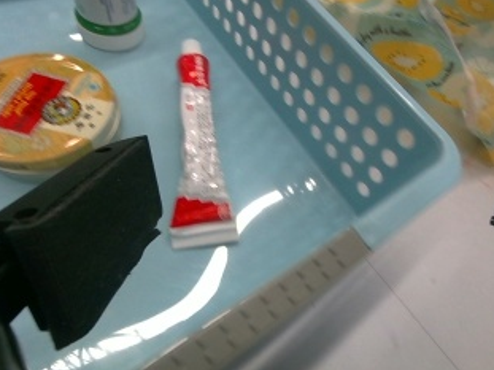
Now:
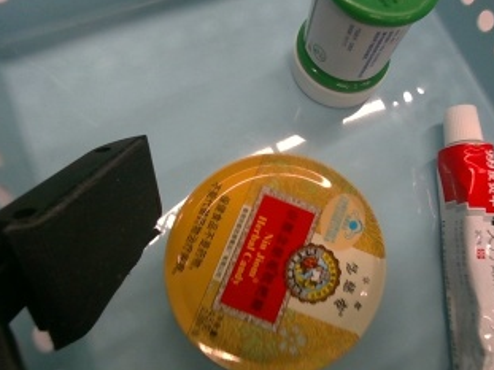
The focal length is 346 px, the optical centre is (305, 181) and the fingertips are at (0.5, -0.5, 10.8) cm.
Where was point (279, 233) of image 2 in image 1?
[40, 91]
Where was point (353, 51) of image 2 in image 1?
out of view
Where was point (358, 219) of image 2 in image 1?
[97, 84]
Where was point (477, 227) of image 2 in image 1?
[187, 93]
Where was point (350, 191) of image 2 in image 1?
[94, 71]
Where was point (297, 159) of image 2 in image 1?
[58, 56]
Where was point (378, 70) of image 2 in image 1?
[129, 18]
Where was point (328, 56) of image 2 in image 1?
[84, 7]
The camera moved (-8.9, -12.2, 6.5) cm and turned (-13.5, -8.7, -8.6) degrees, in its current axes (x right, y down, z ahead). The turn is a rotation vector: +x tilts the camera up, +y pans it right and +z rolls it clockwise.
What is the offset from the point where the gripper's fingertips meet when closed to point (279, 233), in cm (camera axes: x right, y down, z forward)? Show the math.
Same point in image 1: (40, 91)
Lens distortion: small
Corrected for the turn = (40, 91) rotated by (13.5, 8.7, 8.6) degrees = (115, -26)
Parallax in y = -26 − 233 = -259 px
Pixels from centre = -26 − 181 = -207 px
Depth = (focal length × move down − pixels from centre × move ahead) ÷ parallax = (346 × (-12.2) − (-207) × 6.5) ÷ (-259) = (-4221.2 − (-1345.5)) ÷ (-259) = -2875.7 ÷ (-259) = 11.1 cm
Right of the camera = (x − centre x) × depth ÷ focal length = (279 − 305) × 11.1 ÷ 346 = -0.8 cm
Down from the camera = (y − centre y) × depth ÷ focal length = (233 − 181) × 11.1 ÷ 346 = 1.7 cm
Offset = (right, down, depth) − fingertips = (-0.8, 1.7, 11.1) − (0.5, -0.5, 10.8) = (-1.3, 2.2, 0.3) cm
Between the fingers? no
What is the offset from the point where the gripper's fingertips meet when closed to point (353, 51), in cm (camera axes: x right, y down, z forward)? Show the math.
Same point in image 1: out of view, so can't triangulate
Depth ≈ 11.6 cm
Right of the camera = (x − centre x) × depth ÷ focal length = (353 − 305) × 11.6 ÷ 346 = 1.6 cm
Down from the camera = (y − centre y) × depth ÷ focal length = (51 − 181) × 11.6 ÷ 346 = -4.4 cm
Offset = (right, down, depth) − fingertips = (1.6, -4.4, 11.6) − (0.5, -0.5, 10.8) = (1.1, -3.9, 0.8) cm
Between the fingers? no
